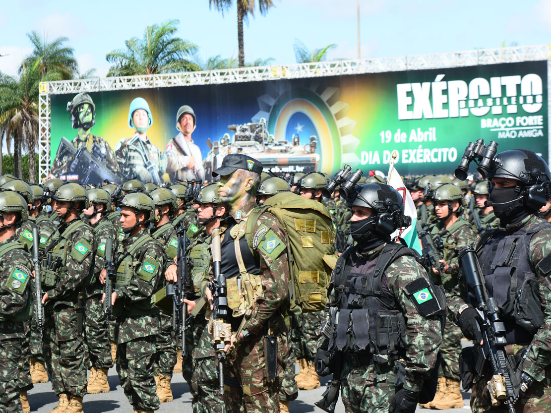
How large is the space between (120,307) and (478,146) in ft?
14.7

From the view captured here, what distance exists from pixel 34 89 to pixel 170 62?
10114mm

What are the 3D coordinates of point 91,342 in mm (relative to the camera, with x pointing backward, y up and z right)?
(-9495, -1896, -2550)

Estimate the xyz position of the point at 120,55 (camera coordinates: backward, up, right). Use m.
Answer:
(-38.57, 8.53, -8.75)

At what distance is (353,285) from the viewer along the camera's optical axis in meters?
4.58

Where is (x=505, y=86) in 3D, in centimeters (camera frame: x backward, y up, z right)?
(-2491, 437, 835)

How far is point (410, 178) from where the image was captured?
20.5 metres

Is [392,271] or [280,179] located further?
[280,179]

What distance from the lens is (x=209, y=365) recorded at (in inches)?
250

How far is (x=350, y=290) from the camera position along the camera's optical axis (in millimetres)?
4603

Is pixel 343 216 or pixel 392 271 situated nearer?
pixel 392 271

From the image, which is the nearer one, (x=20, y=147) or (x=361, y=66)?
(x=361, y=66)

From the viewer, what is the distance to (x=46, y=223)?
9.89 metres

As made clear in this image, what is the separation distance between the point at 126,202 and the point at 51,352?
213cm

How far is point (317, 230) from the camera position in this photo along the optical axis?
21.8 ft

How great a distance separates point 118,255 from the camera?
7.84 m

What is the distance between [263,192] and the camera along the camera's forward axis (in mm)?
9390

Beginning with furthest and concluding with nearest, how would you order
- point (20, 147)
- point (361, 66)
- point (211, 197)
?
point (20, 147), point (361, 66), point (211, 197)

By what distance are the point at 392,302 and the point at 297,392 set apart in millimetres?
3860

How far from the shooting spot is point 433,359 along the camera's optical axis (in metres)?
4.23

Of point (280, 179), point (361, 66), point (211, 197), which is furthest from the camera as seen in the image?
point (361, 66)

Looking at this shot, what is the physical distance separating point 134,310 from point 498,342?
4.41 meters

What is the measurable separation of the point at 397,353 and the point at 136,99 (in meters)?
27.6
